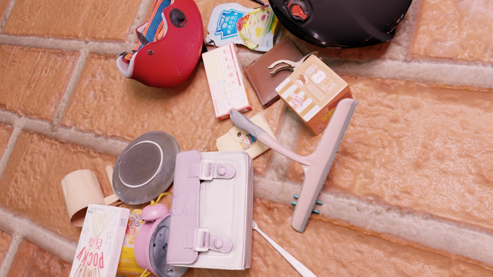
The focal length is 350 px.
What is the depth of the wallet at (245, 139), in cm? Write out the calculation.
Opposite edges: (218, 151), (267, 123)
True size ≈ 11.4 cm
Apparent size = √((267 - 218)² + (151 - 123)²) = 56 px
Distance = focal length × true size / apparent size = 350 × 11.4 / 56 = 71.2 cm
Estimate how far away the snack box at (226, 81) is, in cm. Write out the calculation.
Opposite edges: (213, 49), (229, 117)
True size ≈ 15.0 cm
Apparent size = √((229 - 213)² + (117 - 49)²) = 70 px
Distance = focal length × true size / apparent size = 350 × 15.0 / 70 = 75.0 cm
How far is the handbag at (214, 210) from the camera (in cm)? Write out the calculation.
Opposite edges: (209, 151), (209, 268)
True size ≈ 20.6 cm
Apparent size = 268 - 151 = 117 px
Distance = focal length × true size / apparent size = 350 × 20.6 / 117 = 61.6 cm
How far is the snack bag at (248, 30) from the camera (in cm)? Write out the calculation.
Opposite edges: (208, 22), (282, 30)
True size ≈ 16.6 cm
Apparent size = √((282 - 208)² + (30 - 22)²) = 74 px
Distance = focal length × true size / apparent size = 350 × 16.6 / 74 = 78.5 cm
